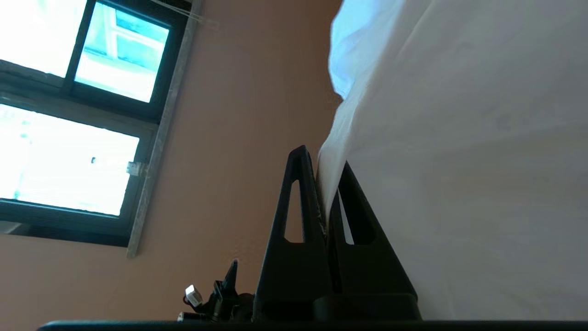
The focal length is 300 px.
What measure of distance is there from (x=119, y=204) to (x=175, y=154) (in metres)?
0.338

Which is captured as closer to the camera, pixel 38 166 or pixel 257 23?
pixel 38 166

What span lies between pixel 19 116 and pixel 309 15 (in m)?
1.459

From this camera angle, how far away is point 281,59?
160.9 cm

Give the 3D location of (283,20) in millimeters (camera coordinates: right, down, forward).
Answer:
(-59, -798, 1609)

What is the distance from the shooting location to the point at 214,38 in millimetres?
1471

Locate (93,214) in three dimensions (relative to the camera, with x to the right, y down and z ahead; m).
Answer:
(-0.881, 0.215, 1.291)

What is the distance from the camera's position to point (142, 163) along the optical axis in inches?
53.88

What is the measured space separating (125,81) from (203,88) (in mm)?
347

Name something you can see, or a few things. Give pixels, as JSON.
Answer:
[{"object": "window", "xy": [69, 156]}]

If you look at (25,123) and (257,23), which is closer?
(25,123)

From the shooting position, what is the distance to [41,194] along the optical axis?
1.233 metres

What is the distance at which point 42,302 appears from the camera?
3.938 ft

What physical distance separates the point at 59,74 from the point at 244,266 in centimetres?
120.4

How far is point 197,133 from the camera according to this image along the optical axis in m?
1.438

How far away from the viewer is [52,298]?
1212 millimetres

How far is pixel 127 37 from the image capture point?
135.9 cm
